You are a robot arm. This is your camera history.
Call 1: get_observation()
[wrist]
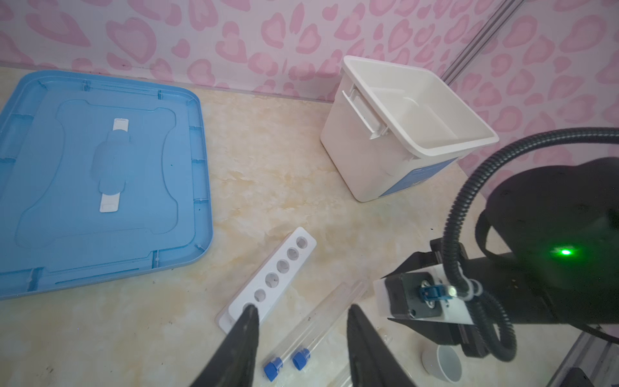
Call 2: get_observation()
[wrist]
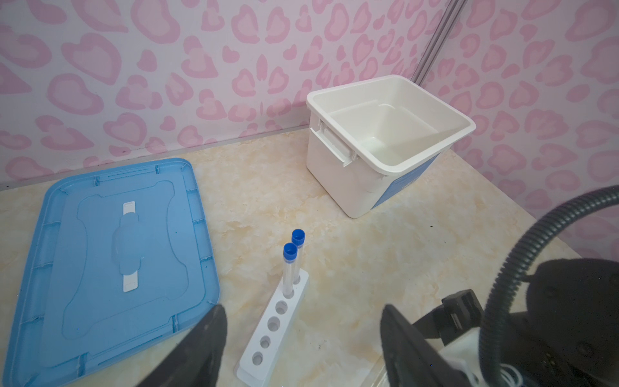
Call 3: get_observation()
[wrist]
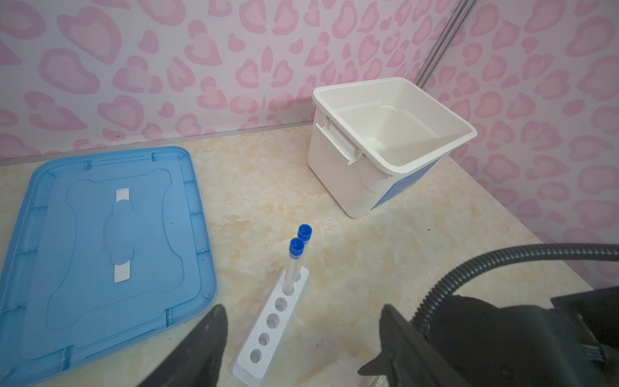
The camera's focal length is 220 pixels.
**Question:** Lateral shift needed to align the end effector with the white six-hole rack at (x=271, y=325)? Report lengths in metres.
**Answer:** left: 0.038

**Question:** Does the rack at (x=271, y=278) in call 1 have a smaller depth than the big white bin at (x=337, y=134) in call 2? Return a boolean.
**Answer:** true

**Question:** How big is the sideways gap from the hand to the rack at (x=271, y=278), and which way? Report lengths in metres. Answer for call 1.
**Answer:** left: 0.035

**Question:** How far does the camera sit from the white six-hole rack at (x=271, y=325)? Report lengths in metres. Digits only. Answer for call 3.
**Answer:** 0.292

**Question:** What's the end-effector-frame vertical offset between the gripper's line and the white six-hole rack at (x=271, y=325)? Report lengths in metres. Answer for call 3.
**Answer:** down: 0.192

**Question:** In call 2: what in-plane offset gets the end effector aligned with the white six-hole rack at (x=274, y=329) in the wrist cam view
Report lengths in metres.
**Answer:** left: 0.034 / down: 0.202

